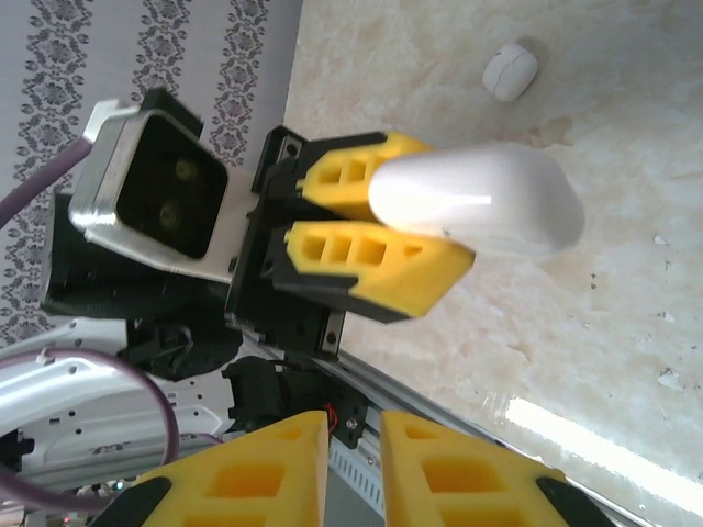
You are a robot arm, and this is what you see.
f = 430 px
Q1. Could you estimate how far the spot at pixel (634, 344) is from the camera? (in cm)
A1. 31.2

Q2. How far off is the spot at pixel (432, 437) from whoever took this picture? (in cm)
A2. 7.7

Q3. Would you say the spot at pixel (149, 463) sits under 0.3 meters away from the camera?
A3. Nope

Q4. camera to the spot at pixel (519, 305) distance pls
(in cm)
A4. 38.7

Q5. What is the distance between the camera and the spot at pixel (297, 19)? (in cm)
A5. 82.1

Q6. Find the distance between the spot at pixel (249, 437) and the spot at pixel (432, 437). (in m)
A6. 0.033

